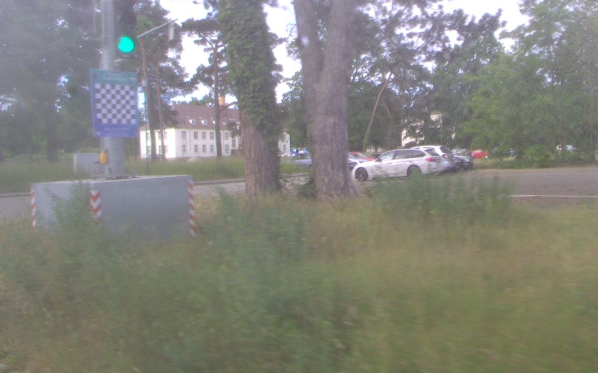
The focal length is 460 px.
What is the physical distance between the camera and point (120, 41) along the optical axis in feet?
20.0

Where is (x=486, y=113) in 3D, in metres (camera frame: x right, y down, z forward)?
(12.39, -4.66, 29.22)

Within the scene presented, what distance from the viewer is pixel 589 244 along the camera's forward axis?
16.2ft

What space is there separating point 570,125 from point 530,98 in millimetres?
2642

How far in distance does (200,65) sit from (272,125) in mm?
32895

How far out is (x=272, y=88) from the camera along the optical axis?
29.5 feet

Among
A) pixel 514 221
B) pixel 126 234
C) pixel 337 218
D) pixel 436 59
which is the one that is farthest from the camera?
pixel 436 59

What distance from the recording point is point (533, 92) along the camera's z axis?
2603 centimetres

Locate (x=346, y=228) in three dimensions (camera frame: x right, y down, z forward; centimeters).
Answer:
(66, 56, 641)

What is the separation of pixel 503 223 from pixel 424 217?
1.05 meters

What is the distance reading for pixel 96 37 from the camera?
20.6 feet

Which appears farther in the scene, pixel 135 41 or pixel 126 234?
pixel 135 41

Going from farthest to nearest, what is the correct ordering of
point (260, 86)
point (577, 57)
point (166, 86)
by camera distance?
point (166, 86) > point (577, 57) > point (260, 86)

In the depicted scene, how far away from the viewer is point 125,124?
6561 mm

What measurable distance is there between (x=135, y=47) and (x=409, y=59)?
383 inches

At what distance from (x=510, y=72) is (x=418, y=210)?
70.6 feet

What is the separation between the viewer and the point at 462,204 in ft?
20.3

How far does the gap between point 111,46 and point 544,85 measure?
88.6 ft

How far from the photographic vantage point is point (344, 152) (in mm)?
9128

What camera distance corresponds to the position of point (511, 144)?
26.7m

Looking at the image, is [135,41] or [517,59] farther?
[517,59]

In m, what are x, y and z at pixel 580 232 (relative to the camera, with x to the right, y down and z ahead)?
(3.42, 0.55, 5.32)
